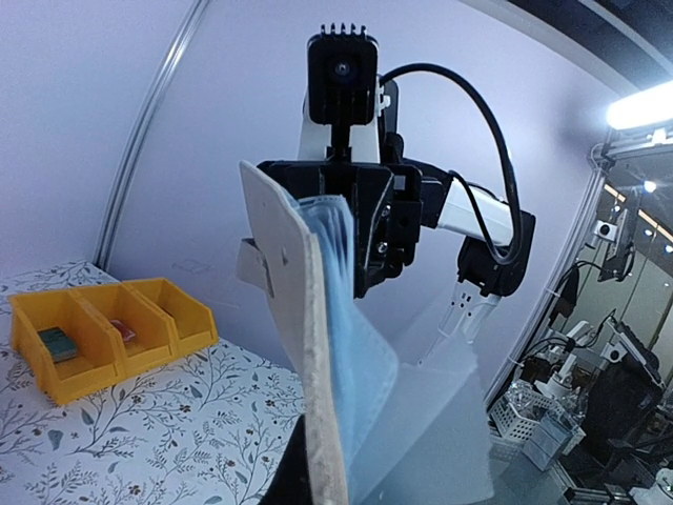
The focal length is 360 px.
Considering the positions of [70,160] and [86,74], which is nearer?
[86,74]

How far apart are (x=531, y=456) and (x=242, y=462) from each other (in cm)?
70.0

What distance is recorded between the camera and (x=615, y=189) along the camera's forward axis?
2.113 ft

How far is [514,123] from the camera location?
68.9 centimetres

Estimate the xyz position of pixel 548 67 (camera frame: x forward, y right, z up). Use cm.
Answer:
(66.2, 50.3, 42.0)

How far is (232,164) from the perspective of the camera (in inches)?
29.54

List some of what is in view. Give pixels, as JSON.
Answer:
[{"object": "light blue sheet", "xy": [354, 352]}, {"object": "beige cover", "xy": [315, 389]}]

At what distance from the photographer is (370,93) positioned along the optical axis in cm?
17.4

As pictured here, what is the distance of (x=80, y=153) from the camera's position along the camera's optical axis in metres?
0.60

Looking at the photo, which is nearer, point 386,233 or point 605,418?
point 386,233

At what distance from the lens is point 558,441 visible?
0.64m

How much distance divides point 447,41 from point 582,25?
159.7 cm

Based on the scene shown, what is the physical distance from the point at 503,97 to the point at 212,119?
0.65 m

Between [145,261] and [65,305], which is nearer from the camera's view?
[65,305]

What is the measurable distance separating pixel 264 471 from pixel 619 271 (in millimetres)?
693

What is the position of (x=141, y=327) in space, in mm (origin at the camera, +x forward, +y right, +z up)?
(559, -338, -141)

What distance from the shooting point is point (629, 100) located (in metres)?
0.48

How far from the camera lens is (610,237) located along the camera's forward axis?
2.117ft
